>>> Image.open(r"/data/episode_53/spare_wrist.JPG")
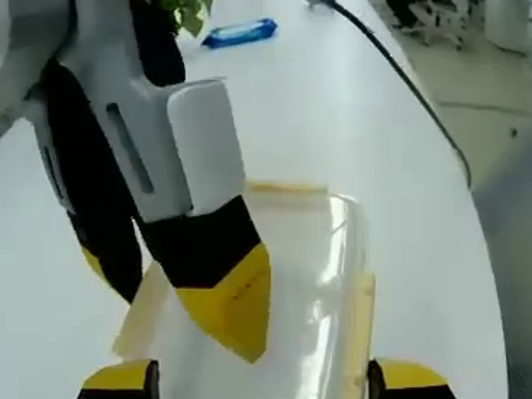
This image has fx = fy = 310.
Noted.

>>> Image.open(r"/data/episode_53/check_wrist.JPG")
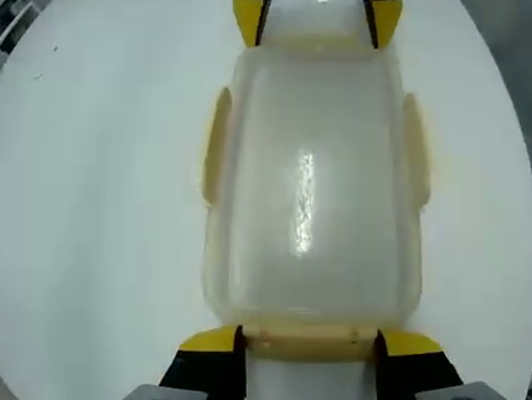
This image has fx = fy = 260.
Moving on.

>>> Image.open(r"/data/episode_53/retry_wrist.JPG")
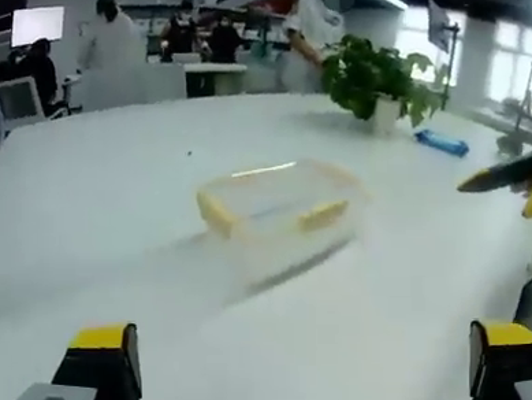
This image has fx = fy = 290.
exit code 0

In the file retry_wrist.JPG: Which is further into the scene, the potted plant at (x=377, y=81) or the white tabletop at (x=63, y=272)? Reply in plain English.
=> It would be the potted plant.
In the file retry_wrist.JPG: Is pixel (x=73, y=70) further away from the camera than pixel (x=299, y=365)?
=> Yep.
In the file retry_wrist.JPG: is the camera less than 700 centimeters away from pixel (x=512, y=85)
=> Yep.
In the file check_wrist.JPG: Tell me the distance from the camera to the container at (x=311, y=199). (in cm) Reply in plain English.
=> Roughly 13.9 centimeters.
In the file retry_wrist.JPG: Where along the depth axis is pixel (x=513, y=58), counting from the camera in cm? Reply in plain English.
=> It's about 261.6 centimeters away.
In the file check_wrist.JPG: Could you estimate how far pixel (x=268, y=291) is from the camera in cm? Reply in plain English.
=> Somewhere near 13.0 centimeters.
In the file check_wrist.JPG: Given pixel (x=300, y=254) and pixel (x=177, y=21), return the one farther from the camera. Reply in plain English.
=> I'd go with pixel (x=177, y=21).
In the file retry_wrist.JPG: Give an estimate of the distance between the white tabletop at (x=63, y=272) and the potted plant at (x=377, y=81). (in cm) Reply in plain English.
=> They're about 80.9 centimeters apart.
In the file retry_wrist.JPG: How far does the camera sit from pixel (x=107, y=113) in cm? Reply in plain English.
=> Maybe 89.5 centimeters.
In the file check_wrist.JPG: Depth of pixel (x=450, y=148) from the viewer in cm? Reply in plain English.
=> Depth: 13.3 centimeters.
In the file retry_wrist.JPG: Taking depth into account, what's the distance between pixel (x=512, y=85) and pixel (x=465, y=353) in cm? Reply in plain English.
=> Estimated: 451.6 centimeters.
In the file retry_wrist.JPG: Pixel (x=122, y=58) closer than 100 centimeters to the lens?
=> Nope.
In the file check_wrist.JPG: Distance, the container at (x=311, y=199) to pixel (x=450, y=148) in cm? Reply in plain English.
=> It comes to 9.6 centimeters.
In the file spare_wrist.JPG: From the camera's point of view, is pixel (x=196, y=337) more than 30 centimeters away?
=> Nope.
